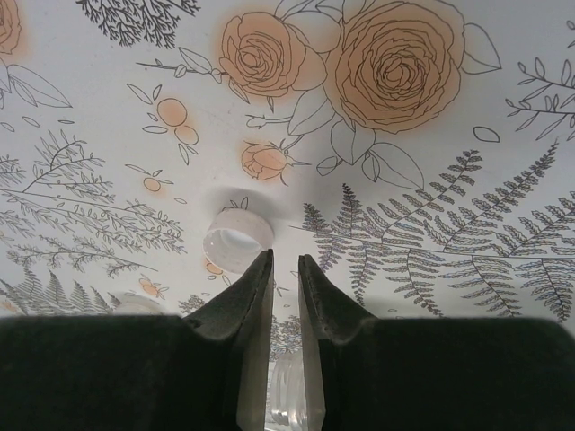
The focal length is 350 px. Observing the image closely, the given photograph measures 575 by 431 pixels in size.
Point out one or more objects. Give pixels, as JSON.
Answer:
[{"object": "white cap", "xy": [238, 237]}]

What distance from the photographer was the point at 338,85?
0.367ft

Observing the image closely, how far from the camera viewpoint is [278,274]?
184mm

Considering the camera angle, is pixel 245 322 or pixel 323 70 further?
pixel 323 70

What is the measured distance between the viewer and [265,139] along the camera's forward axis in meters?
0.132

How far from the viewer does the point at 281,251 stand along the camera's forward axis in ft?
0.564

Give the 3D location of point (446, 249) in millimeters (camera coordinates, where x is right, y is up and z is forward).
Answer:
(65, -15, 146)

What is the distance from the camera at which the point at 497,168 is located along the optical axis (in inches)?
4.62

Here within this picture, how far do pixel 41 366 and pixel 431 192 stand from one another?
0.412ft

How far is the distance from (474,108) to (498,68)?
0.012 m

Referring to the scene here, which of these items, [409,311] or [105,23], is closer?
[105,23]

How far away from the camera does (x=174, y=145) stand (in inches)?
5.65

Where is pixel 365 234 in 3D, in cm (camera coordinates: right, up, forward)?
(3.3, -0.9, 15.1)

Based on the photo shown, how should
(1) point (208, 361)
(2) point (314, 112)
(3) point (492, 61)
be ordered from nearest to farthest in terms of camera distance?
(1) point (208, 361) → (3) point (492, 61) → (2) point (314, 112)

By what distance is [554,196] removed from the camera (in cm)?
11.9

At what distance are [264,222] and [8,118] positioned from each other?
12.3cm

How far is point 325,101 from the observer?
0.116 metres

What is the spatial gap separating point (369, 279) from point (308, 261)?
5.3 centimetres
